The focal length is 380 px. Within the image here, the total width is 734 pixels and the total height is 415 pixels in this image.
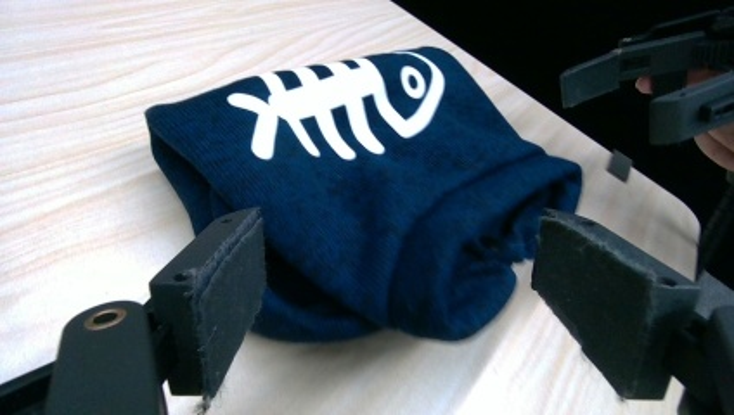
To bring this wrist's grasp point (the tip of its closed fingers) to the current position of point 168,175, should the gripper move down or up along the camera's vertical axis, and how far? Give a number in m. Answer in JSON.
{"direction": "up", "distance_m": 0.021}

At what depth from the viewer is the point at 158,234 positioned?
0.174m

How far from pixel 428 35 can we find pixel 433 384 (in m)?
0.371

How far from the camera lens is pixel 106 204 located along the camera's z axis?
17.6 centimetres

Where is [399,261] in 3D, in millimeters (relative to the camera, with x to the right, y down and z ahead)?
(13, 22, 147)

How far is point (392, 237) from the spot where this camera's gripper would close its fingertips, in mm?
39

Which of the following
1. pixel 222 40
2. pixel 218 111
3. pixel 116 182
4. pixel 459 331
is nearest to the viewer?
pixel 459 331

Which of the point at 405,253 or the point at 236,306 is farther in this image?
the point at 405,253

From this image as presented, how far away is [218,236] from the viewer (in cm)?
7.9

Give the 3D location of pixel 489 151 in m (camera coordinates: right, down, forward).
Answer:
(0.070, -0.031, 0.212)

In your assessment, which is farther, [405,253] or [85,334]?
[405,253]

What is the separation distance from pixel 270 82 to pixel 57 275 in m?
0.124

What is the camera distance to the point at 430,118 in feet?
0.744

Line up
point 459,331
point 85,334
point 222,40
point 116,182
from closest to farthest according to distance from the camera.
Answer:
point 85,334
point 459,331
point 116,182
point 222,40

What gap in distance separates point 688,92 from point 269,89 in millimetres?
194

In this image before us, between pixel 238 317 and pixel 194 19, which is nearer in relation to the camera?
pixel 238 317

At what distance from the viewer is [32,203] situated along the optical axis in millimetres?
166

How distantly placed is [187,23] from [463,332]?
0.300 m

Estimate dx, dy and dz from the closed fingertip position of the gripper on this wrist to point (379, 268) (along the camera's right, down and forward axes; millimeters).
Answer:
(-5, 17, 33)

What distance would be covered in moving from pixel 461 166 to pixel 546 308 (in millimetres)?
99

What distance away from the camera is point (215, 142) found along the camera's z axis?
0.505ft

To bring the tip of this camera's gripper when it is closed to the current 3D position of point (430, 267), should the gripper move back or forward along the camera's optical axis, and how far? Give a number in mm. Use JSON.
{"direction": "forward", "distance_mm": 29}

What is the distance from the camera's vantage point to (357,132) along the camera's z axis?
8.10 inches

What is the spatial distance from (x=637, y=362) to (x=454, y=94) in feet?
0.676

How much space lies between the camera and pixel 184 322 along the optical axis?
64mm

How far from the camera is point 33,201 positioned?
0.547 feet

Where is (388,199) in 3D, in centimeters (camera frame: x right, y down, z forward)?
(1.0, -0.3, 16.6)
